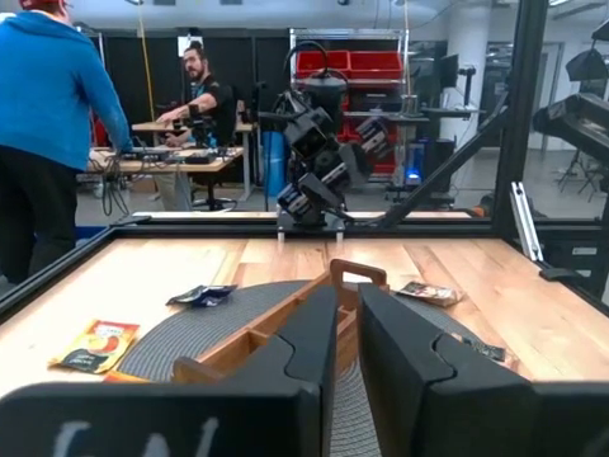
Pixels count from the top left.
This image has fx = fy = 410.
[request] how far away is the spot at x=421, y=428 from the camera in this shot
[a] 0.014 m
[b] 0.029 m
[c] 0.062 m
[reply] [c]
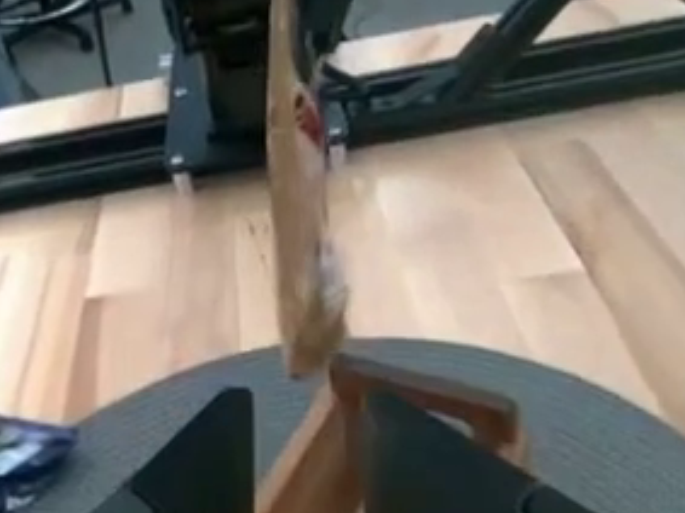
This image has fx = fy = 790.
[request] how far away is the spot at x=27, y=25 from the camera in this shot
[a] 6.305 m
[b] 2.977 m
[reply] [b]
